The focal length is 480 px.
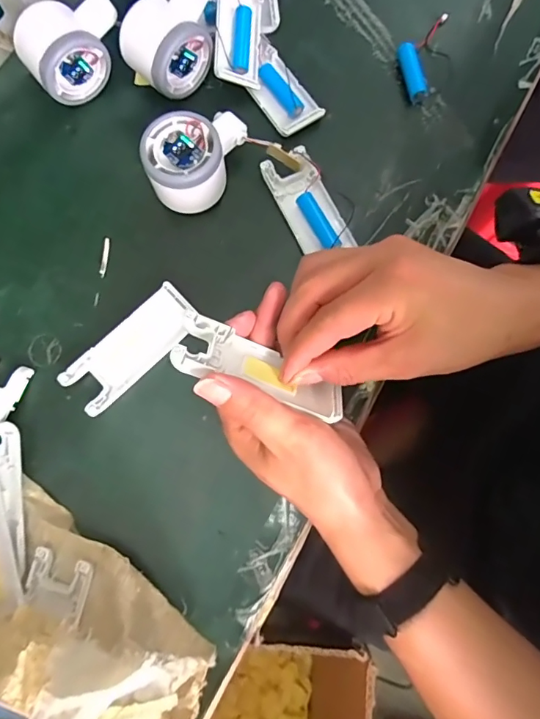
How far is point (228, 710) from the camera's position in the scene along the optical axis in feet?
3.229

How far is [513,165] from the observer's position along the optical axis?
67.5 centimetres

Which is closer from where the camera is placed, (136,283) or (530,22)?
(136,283)

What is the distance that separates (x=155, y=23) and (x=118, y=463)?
0.340 m

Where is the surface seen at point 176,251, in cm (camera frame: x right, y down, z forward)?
(-7.4, -8.6, 36.9)

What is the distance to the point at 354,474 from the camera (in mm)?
280

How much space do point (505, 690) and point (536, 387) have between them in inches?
8.59

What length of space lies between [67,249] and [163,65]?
0.534ft

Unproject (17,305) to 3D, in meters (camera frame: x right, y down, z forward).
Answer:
(-0.195, -0.043, 0.362)

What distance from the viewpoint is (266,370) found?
0.938 feet

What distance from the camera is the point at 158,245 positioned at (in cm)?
36.8

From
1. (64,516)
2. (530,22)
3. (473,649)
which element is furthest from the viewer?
(530,22)

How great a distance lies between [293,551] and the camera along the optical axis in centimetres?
33.2

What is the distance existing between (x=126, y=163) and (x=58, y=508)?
0.892ft

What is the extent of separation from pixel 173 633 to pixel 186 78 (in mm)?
414

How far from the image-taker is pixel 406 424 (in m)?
0.449

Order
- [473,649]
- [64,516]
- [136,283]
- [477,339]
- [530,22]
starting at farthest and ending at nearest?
[530,22], [136,283], [64,516], [473,649], [477,339]

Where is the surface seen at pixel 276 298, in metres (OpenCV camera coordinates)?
(0.004, -0.037, 0.283)

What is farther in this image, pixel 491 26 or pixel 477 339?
pixel 491 26

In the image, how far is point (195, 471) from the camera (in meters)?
0.341

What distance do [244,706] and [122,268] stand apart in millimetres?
978

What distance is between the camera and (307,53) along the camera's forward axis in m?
0.404

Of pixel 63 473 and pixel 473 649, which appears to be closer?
pixel 473 649
